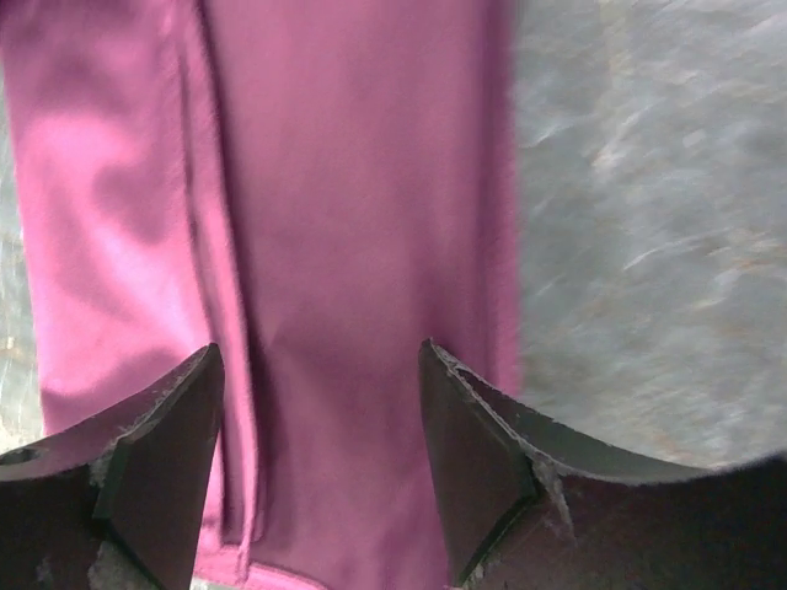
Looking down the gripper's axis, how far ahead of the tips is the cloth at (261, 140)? 6.7 cm
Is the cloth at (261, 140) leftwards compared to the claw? yep
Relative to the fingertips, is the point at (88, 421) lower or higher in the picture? lower
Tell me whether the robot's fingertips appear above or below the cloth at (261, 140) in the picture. below
